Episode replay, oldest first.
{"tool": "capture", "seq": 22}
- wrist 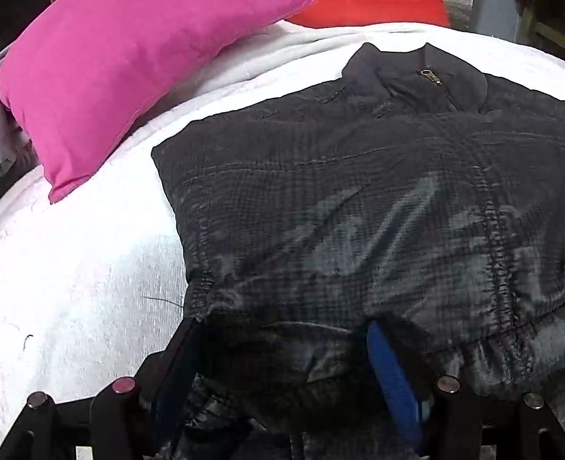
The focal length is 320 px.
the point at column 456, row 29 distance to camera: 71 cm.
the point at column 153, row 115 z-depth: 37 cm.
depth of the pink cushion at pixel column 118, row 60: 27 cm.
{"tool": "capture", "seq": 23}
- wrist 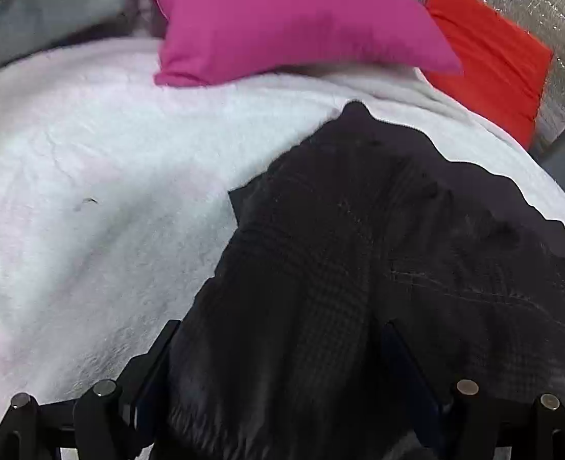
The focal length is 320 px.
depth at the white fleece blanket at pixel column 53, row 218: 17 cm.
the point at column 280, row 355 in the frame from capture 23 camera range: 9 cm.
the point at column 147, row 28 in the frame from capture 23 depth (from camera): 38 cm.
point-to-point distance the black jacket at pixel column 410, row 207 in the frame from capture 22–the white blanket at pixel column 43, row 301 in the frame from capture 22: 27 cm.
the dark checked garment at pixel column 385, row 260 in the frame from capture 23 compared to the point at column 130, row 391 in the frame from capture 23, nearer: The point at column 130, row 391 in the frame from capture 23.
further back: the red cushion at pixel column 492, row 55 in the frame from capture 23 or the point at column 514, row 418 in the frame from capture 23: The red cushion at pixel column 492, row 55 in the frame from capture 23.
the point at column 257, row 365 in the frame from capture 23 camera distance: 9 cm.
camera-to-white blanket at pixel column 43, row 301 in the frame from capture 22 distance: 20 cm.
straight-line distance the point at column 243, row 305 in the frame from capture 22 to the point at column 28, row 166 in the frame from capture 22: 49 cm.
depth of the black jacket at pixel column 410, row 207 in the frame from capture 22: 13 cm.
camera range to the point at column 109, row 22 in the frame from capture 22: 27 cm.
